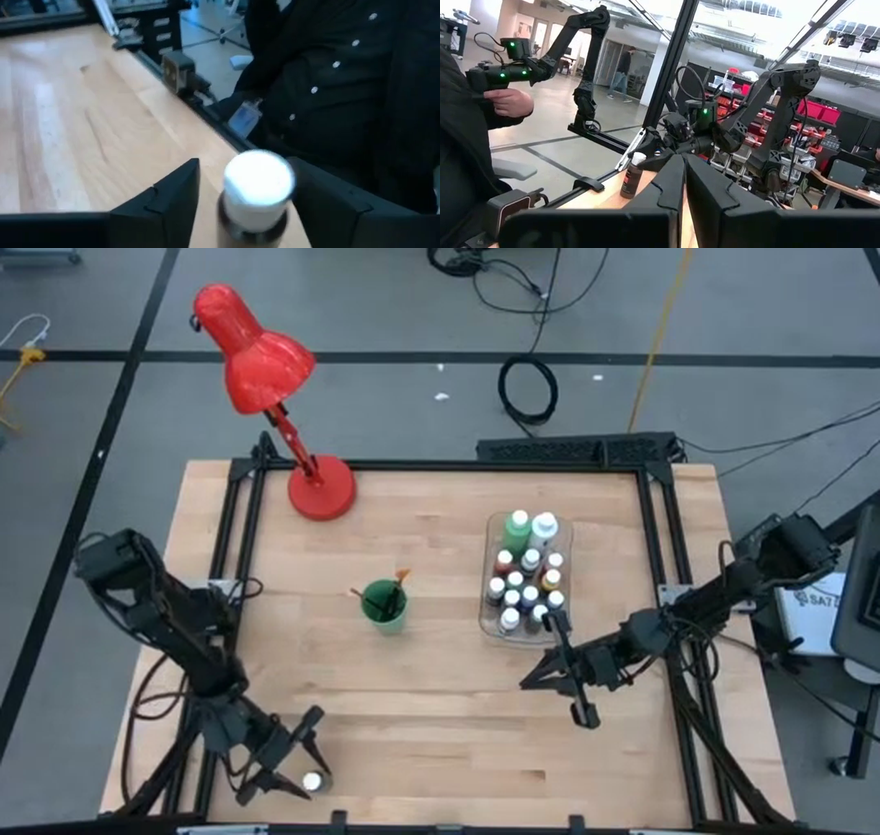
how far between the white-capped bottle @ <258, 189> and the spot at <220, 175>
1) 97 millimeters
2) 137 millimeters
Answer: 2
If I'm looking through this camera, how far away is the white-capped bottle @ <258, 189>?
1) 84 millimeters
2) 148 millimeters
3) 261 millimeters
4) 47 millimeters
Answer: 1
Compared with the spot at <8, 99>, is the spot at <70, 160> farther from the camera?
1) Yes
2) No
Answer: 2
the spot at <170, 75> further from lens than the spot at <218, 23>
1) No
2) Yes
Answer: 1
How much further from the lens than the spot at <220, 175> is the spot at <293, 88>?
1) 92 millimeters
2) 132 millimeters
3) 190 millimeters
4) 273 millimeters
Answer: 4
